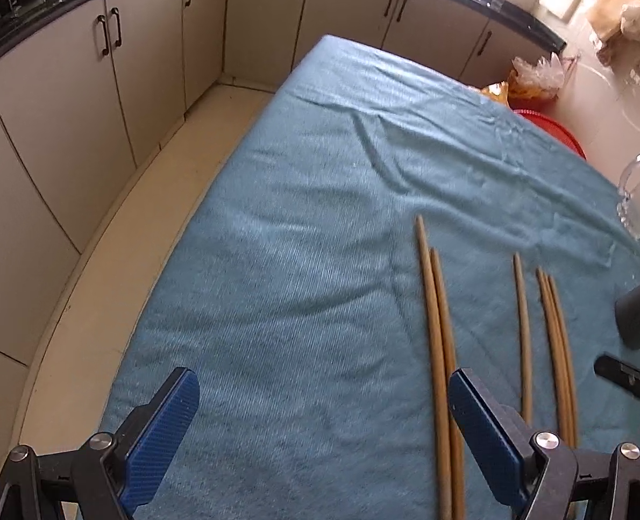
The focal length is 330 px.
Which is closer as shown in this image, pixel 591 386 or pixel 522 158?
pixel 591 386

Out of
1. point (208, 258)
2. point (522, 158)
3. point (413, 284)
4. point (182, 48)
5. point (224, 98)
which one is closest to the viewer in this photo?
point (208, 258)

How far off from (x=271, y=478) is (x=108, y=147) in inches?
41.64

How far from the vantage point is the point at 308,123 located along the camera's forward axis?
306 millimetres

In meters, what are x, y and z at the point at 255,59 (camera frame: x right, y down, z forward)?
(-0.315, -0.978, 1.379)

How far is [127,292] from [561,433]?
1.080 metres

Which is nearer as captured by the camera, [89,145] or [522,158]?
[522,158]

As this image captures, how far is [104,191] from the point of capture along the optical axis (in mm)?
912

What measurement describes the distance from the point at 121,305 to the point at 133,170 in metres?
0.511

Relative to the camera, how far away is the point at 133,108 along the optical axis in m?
0.897

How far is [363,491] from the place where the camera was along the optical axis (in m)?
0.156

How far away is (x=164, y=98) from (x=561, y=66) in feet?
4.897

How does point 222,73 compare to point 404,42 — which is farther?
point 222,73

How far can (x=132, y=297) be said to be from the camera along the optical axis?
906mm

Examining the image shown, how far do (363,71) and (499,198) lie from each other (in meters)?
0.244

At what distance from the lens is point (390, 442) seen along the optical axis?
0.573ft

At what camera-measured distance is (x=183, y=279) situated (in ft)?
0.653

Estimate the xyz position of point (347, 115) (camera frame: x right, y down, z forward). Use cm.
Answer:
(2.9, -15.3, 32.6)

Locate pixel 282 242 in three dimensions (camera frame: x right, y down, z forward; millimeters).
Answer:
(-26, -12, 230)

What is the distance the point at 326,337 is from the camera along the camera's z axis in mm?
202

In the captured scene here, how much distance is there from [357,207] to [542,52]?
4.675 ft

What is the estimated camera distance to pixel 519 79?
95.0 centimetres

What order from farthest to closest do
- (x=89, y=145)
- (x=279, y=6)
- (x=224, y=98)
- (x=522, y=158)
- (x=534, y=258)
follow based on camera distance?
(x=224, y=98)
(x=279, y=6)
(x=89, y=145)
(x=522, y=158)
(x=534, y=258)
